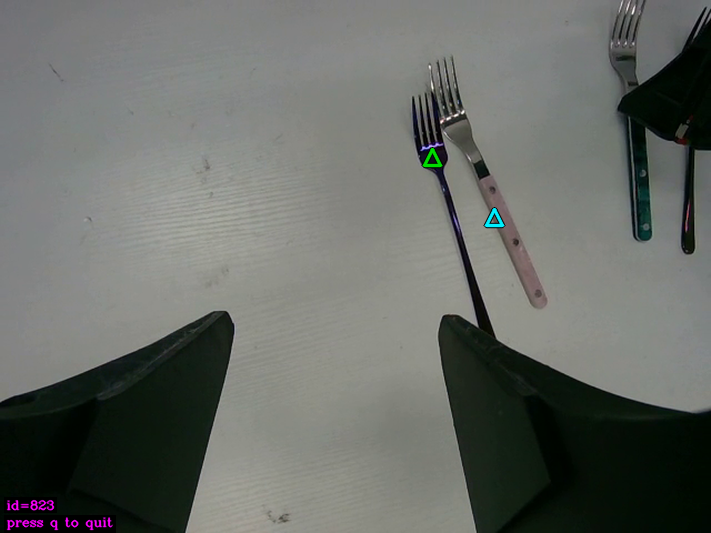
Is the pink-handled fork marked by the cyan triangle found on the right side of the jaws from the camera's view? yes
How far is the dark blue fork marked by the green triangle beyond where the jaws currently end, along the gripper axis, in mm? 213
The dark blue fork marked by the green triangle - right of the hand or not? yes
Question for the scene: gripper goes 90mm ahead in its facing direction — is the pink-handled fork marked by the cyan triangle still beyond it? yes
